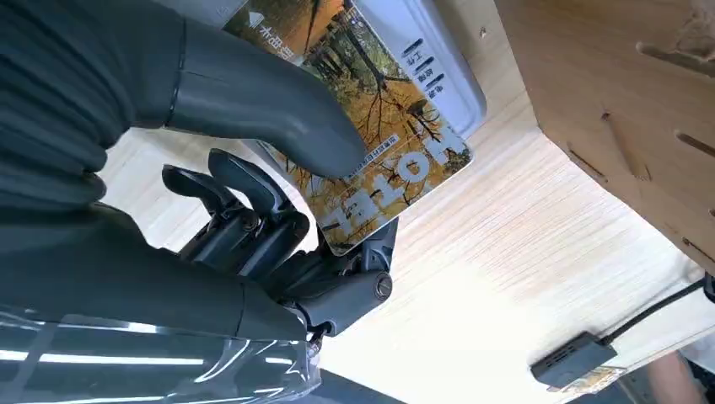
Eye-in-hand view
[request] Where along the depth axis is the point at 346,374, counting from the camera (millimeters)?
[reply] about 315 mm
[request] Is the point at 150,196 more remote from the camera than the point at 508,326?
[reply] no
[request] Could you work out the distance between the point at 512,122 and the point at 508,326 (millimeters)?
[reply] about 206 mm
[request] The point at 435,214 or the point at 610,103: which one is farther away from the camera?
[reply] the point at 435,214
